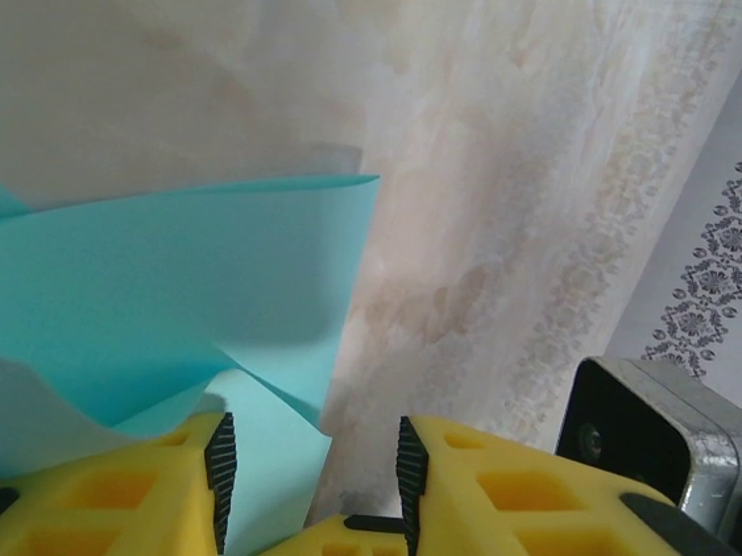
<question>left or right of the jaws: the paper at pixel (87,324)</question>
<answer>Left</answer>
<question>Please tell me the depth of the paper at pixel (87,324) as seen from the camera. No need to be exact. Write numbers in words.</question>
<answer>Seven centimetres</answer>
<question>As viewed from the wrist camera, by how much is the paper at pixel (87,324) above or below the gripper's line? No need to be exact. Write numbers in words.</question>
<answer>Three centimetres up</answer>
